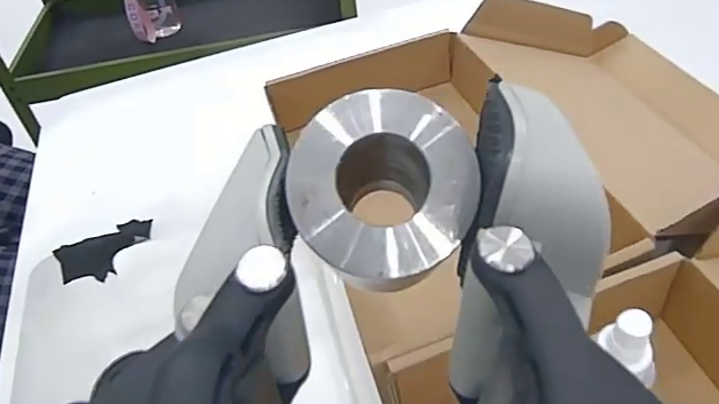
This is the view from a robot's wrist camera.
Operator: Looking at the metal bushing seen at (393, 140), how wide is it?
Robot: About 1.5 inches
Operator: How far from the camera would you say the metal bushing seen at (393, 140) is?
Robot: About 4.6 inches
